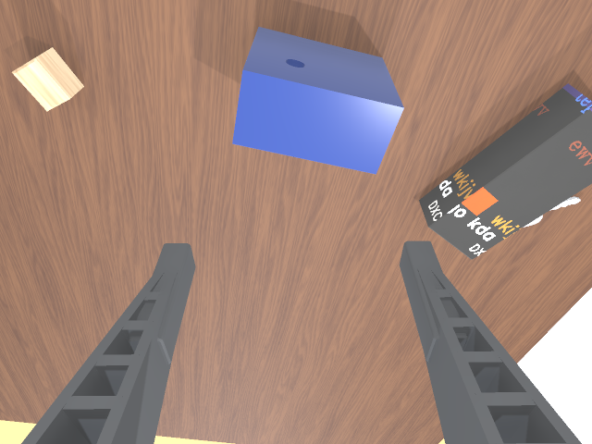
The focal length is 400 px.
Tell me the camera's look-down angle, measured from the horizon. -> Approximately 50 deg.
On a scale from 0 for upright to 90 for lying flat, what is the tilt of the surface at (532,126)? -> Approximately 0 deg.
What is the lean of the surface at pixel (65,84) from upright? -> Approximately 1 deg.
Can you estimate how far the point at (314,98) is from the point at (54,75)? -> Approximately 17.1 cm.
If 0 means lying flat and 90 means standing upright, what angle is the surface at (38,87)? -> Approximately 0 deg.
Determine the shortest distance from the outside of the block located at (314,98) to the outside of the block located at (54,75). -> Approximately 11.2 cm.
